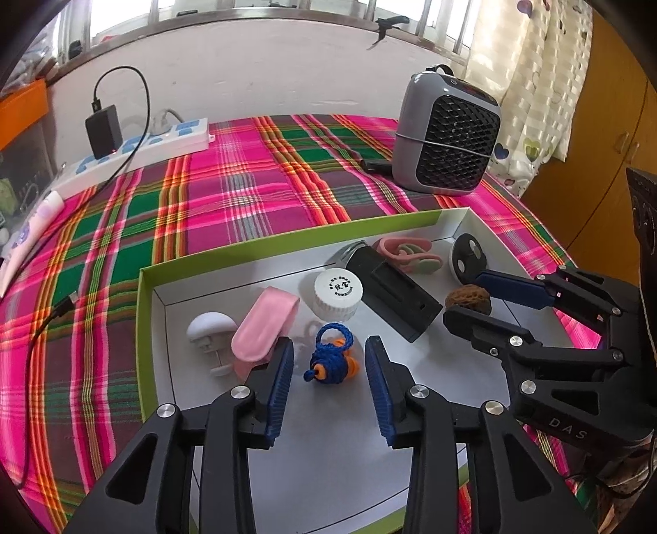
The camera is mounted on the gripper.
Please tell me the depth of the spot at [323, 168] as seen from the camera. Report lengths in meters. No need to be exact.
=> 0.25 m.
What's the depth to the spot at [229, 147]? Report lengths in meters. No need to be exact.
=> 0.27 m.
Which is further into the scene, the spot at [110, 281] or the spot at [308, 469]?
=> The spot at [110, 281].
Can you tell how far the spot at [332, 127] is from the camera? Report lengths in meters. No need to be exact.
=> 0.35 m.
